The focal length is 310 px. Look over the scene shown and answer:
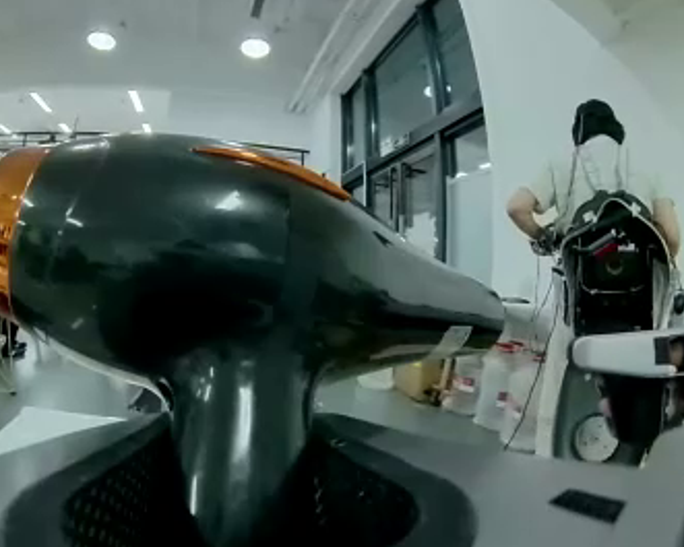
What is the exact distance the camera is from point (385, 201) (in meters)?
4.67

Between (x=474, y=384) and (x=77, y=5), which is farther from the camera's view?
(x=77, y=5)

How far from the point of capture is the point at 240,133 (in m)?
6.25

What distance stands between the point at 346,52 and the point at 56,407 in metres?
6.08

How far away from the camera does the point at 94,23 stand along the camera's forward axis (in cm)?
366.2

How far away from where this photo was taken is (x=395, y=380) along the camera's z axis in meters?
2.40

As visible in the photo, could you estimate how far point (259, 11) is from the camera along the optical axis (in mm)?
3623

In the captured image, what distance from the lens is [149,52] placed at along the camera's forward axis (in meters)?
4.95

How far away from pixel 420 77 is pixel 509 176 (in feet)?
8.22

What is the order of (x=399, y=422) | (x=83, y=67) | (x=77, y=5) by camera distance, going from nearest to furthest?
(x=399, y=422) < (x=77, y=5) < (x=83, y=67)

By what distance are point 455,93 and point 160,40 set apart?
5.74 metres

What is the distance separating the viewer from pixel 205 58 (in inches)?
216.60

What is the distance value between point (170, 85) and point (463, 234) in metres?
6.46

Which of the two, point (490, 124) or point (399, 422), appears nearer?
point (399, 422)

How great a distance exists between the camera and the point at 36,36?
317.0 cm

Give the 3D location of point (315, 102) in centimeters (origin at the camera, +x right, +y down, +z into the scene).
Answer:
(-40.6, -369.7, 632.6)

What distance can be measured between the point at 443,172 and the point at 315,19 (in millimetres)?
3818

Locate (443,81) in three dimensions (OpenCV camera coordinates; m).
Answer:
(1.380, -2.339, 3.689)

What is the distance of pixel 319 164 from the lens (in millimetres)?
6140

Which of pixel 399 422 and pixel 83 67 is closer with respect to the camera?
pixel 399 422

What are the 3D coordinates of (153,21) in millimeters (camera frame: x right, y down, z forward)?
(-3202, -5006, 4257)

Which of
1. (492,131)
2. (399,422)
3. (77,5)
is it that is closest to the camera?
(399,422)

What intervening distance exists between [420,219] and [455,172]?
0.70 meters
